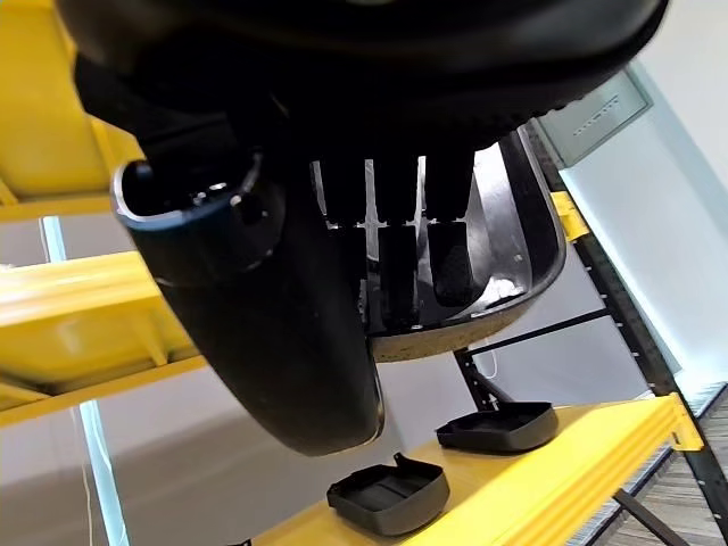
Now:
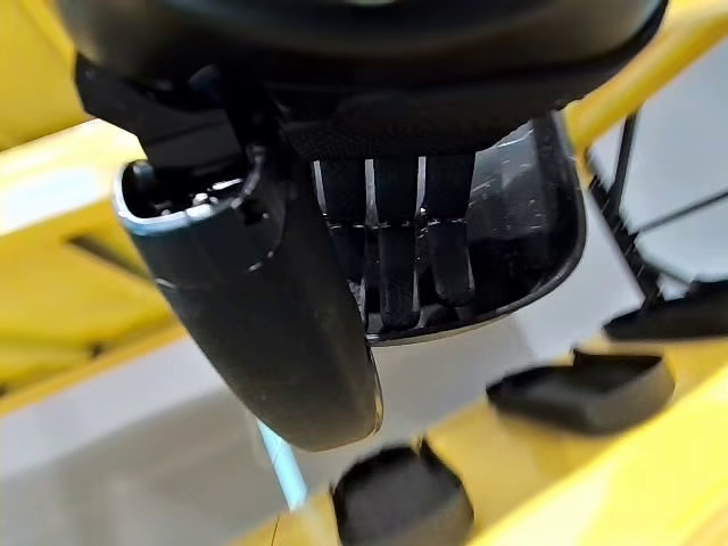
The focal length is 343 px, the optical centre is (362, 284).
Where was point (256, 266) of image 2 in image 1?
on the gripper
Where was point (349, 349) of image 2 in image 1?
on the gripper
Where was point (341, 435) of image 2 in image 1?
on the gripper
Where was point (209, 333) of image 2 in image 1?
on the gripper
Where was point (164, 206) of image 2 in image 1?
on the gripper
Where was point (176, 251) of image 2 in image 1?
on the gripper
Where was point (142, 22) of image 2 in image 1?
on the gripper
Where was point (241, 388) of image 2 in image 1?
on the gripper
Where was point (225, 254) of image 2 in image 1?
on the gripper
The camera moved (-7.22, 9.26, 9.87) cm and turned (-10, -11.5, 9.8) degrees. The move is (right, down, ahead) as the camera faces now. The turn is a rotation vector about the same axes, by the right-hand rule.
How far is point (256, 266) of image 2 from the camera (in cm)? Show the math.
In image 1: it moves with the camera, so can't triangulate
Estimated depth ≈ 5.6 cm
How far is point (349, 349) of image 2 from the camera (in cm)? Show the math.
In image 1: it moves with the camera, so can't triangulate
Estimated depth ≈ 7.6 cm
